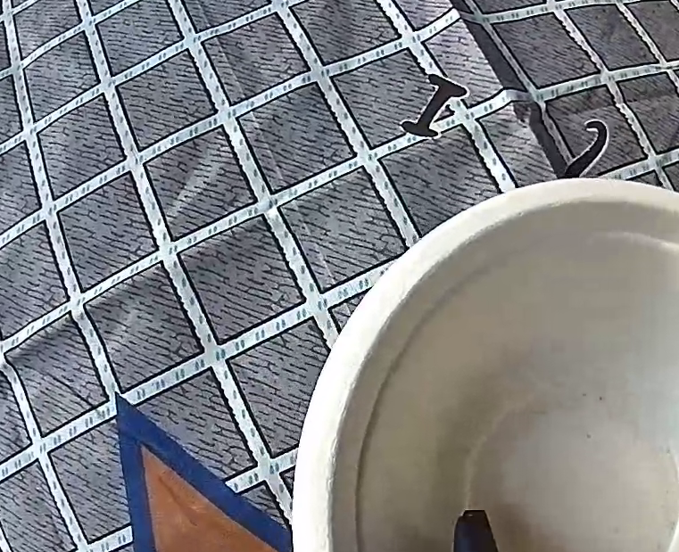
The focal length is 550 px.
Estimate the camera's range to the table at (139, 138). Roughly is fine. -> roughly 35 centimeters
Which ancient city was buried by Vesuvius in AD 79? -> Pompeii
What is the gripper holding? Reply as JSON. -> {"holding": null}
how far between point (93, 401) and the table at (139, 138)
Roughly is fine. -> roughly 17 centimeters
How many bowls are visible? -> There is one bowl visible.
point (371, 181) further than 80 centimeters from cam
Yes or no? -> no
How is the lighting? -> The scene is brightly lit, with shiny highlights and some shadows.
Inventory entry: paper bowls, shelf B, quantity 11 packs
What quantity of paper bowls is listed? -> The listed quantity is 11 packs.
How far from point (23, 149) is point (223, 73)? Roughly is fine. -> roughly 16 centimeters
